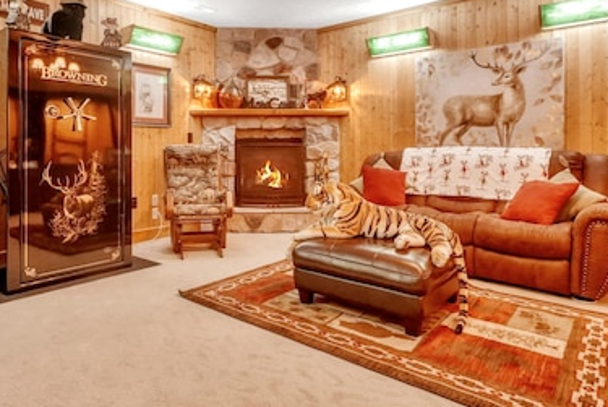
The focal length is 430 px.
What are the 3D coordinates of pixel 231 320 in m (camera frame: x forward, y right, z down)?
(2.79, -0.49, 0.73)

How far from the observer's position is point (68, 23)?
3.14 m

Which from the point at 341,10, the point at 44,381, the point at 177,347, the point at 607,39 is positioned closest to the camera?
the point at 44,381

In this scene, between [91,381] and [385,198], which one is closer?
[91,381]

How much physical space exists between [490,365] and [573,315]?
1.12 m

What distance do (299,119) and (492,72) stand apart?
228 cm

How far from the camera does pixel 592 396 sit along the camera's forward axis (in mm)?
2202

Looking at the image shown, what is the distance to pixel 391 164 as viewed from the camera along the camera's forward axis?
5108 millimetres

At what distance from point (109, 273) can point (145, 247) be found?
1.03 m

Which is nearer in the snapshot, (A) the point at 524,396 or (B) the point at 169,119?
(A) the point at 524,396

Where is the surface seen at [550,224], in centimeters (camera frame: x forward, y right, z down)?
(374, 185, 13)

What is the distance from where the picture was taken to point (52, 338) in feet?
7.70

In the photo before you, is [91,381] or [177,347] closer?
[91,381]

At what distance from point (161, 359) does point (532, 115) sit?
170 inches

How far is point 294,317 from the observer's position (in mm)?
2876

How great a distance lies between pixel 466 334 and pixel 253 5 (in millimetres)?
4015

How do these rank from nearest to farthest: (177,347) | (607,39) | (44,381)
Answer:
(44,381)
(177,347)
(607,39)

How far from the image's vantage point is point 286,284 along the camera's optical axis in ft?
11.5

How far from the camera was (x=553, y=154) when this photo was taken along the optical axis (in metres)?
4.36

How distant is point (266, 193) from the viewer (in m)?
5.83

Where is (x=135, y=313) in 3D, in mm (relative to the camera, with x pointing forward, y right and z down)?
(2772, -1134, 726)

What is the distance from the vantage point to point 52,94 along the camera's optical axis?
120 inches

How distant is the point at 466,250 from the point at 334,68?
10.2ft
